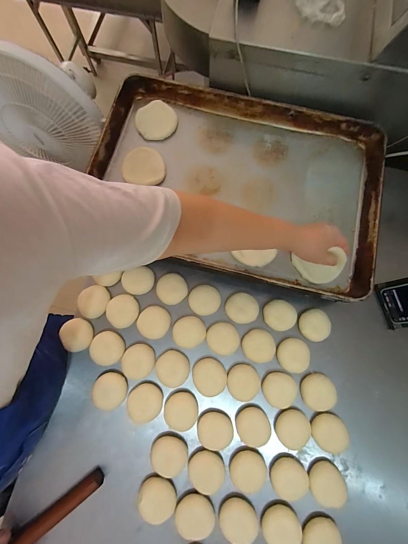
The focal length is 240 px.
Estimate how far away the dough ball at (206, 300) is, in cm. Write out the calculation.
Opposite edges: (188, 300), (221, 300)
True span ~ 7.0 cm
Span in pixels = 221 - 188 = 33 px
Distance from the camera = focal length * true span / span in pixels = 240 * 7.0 / 33 = 50.9 cm
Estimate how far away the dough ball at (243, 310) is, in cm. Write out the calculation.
Opposite edges: (224, 308), (259, 308)
True span ~ 7.4 cm
Span in pixels = 259 - 224 = 35 px
Distance from the camera = focal length * true span / span in pixels = 240 * 7.4 / 35 = 50.7 cm
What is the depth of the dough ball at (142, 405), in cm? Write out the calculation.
Opposite edges: (145, 381), (145, 423)
True span ~ 8.3 cm
Span in pixels = 423 - 381 = 42 px
Distance from the camera = focal length * true span / span in pixels = 240 * 8.3 / 42 = 47.4 cm
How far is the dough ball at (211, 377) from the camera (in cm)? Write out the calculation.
Opposite edges: (209, 357), (209, 397)
True span ~ 8.1 cm
Span in pixels = 397 - 357 = 40 px
Distance from the camera = focal length * true span / span in pixels = 240 * 8.1 / 40 = 48.6 cm
